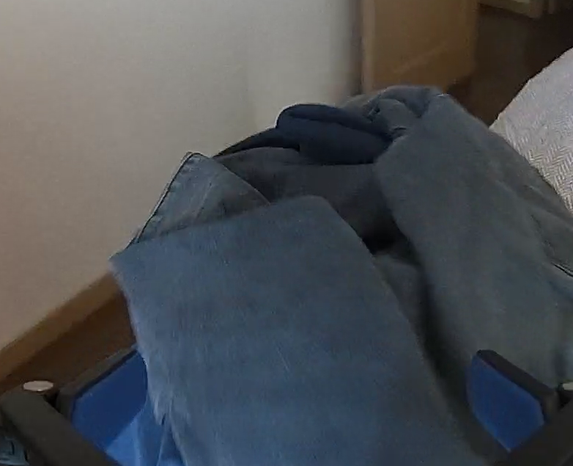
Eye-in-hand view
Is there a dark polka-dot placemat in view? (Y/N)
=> N
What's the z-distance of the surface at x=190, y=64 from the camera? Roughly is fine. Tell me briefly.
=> 1.30m, roughly.
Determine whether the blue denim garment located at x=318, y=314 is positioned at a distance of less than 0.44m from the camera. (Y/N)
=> Y
